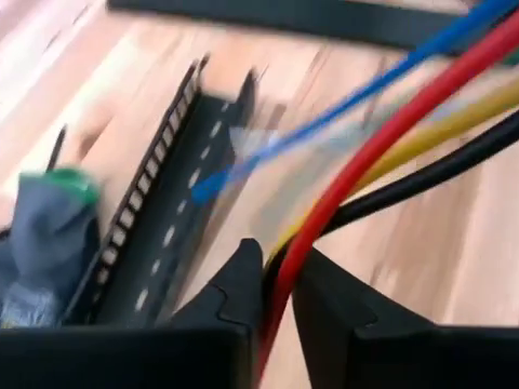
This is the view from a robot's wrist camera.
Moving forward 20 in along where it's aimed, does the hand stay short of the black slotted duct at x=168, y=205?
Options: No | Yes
No
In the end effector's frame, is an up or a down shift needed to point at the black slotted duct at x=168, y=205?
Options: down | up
down
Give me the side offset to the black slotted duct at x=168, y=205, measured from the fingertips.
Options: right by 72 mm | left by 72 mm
left by 72 mm
